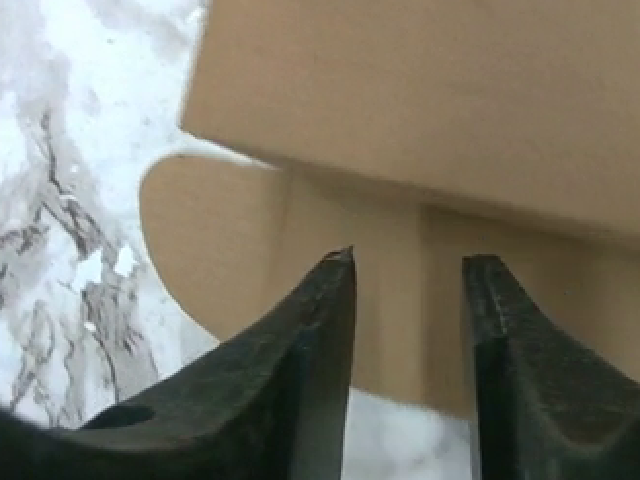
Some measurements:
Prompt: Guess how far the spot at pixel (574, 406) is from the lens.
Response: 7.4cm

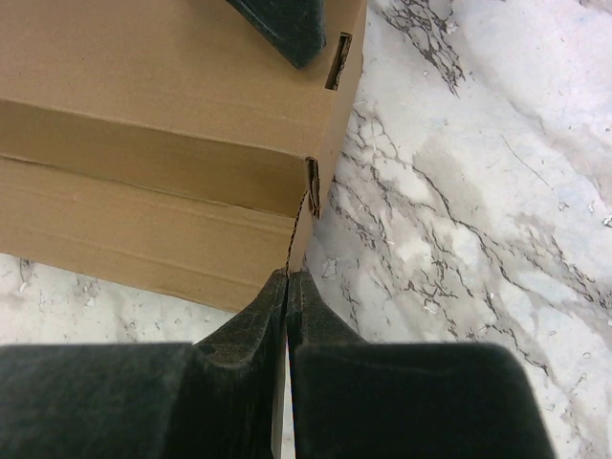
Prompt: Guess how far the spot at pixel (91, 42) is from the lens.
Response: 14.3cm

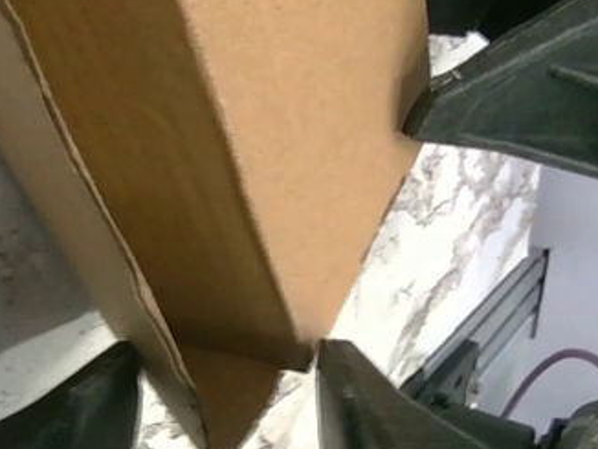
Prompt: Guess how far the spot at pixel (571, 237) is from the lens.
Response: 66.5cm

